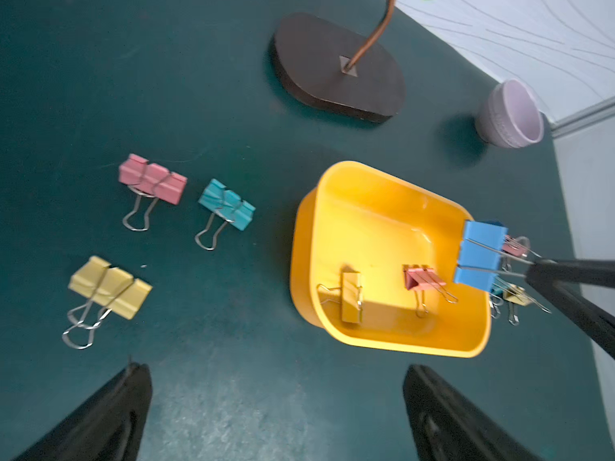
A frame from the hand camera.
Vertical TCP aim correction toward the loose pink clip located at (x=152, y=179) (wrist cam) ... up
finger-to-loose teal clip located at (x=226, y=205) gap ... 0.18 m
gripper approach distance the loose yellow clip located at (x=109, y=287) ... 0.10 m
the loose pink clip located at (x=152, y=179) horizontal side vs hand ... left
